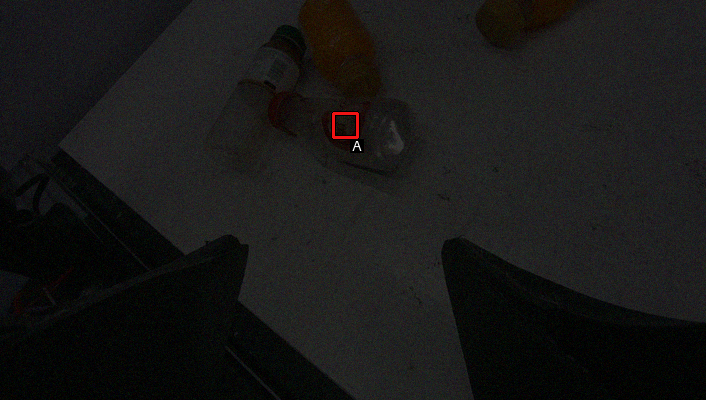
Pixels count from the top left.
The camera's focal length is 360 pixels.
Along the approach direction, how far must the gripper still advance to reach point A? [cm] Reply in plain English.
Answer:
Around 13.9 cm to go.
